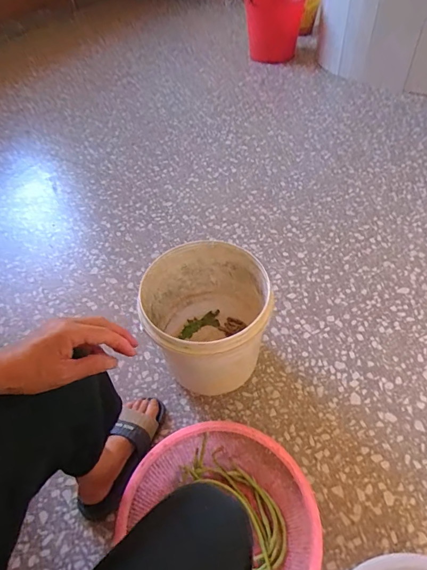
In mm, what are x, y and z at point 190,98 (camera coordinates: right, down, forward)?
(-106, -875, 1772)

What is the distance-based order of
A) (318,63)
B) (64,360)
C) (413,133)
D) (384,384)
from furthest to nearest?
(318,63) > (413,133) > (384,384) > (64,360)

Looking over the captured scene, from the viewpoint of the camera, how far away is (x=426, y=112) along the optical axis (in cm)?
166.7

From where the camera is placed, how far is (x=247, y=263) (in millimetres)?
822

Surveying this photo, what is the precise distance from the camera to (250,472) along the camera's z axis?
0.775 meters

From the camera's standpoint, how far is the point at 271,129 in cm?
161.0

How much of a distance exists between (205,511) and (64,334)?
0.802ft

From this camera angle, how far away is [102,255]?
3.901 feet

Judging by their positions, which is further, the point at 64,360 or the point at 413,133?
the point at 413,133

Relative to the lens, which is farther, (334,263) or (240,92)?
(240,92)

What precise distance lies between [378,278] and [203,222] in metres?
0.572

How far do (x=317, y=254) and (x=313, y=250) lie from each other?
0.062ft

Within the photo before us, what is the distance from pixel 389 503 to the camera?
0.738 m

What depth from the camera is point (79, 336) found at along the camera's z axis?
0.408 meters

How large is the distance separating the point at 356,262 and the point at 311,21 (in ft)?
5.889

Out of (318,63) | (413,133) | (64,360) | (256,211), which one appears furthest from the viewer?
(318,63)

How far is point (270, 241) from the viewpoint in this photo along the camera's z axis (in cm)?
120.5

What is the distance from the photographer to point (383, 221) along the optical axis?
4.075ft

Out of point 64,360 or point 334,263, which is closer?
point 64,360

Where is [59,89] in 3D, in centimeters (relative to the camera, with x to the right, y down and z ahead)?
(-83.6, -106.2, 205.5)

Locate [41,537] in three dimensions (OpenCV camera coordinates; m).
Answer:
(-0.334, 0.490, 0.733)

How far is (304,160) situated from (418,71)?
845mm

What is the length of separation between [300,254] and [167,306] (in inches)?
18.75
